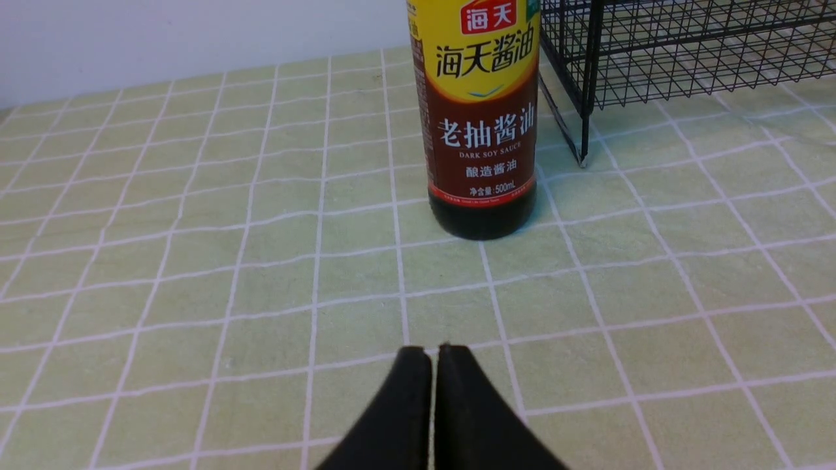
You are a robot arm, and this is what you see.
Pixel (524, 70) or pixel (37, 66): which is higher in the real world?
pixel (524, 70)
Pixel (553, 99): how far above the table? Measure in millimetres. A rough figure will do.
0
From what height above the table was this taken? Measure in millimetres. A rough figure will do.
232
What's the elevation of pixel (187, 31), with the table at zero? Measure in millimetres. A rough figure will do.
41
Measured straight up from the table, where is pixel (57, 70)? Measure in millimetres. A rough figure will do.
26
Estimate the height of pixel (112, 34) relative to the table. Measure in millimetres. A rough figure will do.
49
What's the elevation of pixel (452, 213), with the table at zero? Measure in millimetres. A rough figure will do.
18
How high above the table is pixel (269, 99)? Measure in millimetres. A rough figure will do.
0
